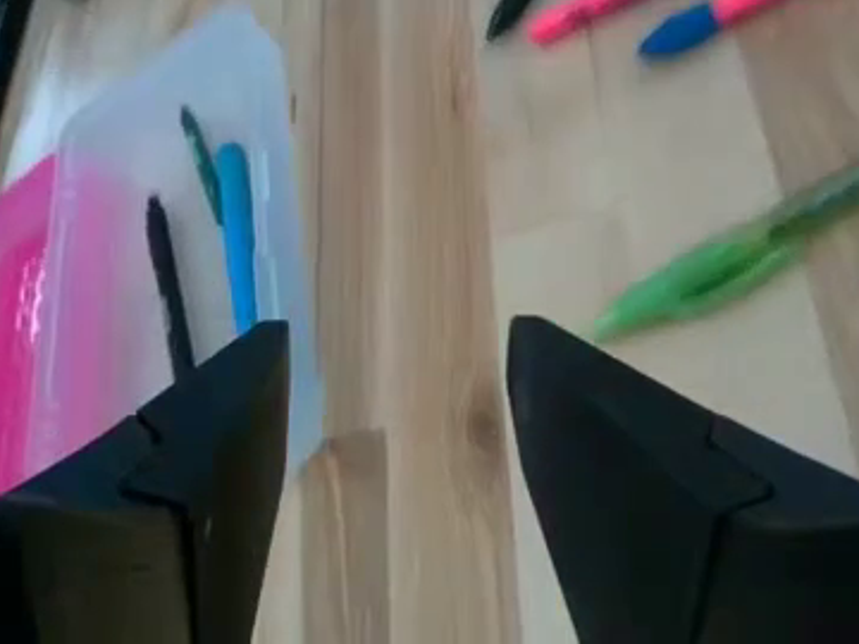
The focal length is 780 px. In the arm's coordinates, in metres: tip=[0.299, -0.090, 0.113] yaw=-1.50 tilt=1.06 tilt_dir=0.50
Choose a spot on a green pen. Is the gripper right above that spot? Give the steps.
Green pen: at (826, 203)
Going straight down, the gripper lands at: (670, 509)
Offset right in the picture ≈ 0.057 m
Offset up in the picture ≈ 0.065 m
Picture right, in the arm's axes = (cos(yaw), sin(yaw)) = (cos(-1.50), sin(-1.50)) = (0.071, -0.997)
Picture up, in the arm's axes = (-sin(yaw), cos(yaw)) = (0.997, 0.071)
Move = offset right × picture right + offset up × picture up = 0.057 × (0.071, -0.997) + 0.065 × (0.997, 0.071) = (0.069, -0.052) m
Goal = tip + move = (0.299, -0.090) + (0.069, -0.052) = (0.368, -0.142) m
Distance to move = √(0.069² + (-0.052)²) = 0.086 m
Lined up (within 0.02 m)? 0.086 ≥ 0.02, so no
